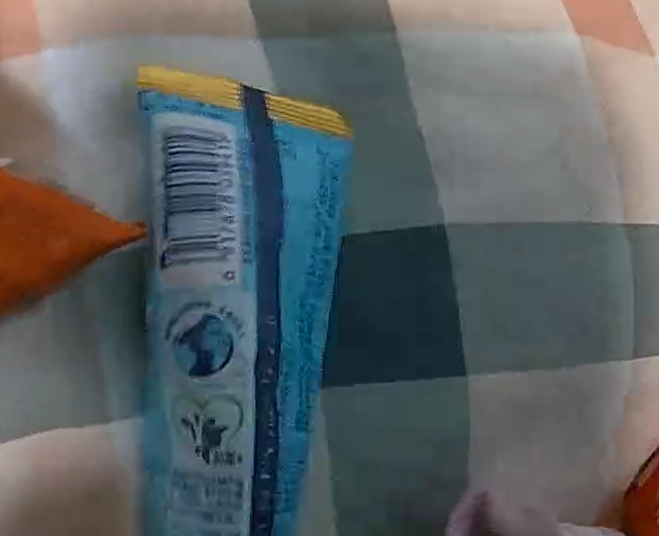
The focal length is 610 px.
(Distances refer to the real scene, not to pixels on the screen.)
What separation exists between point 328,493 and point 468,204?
68 millimetres

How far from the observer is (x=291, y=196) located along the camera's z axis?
10.5cm

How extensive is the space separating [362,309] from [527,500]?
5.8cm

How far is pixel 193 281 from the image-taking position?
97 millimetres

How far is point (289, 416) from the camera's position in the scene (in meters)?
0.099

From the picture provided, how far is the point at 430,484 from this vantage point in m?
0.121

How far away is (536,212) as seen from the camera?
134 mm

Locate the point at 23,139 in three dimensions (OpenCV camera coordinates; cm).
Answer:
(-5.6, -2.8, 10.5)

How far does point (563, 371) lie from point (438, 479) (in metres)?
0.039

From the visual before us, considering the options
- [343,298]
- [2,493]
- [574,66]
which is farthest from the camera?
[574,66]

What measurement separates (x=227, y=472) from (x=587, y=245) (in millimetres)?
99

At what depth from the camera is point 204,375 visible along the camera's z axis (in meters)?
0.095

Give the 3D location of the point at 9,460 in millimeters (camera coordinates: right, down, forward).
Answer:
(-59, 34, 96)

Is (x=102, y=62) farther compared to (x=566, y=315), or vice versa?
(x=566, y=315)

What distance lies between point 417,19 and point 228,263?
79 mm

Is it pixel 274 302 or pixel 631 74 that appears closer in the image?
pixel 274 302

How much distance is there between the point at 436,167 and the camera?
0.424ft

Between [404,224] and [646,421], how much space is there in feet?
0.267

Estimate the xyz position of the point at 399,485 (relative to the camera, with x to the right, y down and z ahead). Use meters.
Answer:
(0.015, 0.043, 0.119)

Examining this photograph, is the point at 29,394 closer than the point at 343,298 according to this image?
Yes

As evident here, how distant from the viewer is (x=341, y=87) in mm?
127

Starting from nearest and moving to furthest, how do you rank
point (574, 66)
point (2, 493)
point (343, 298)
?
point (2, 493) < point (343, 298) < point (574, 66)

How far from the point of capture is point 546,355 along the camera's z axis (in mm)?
131
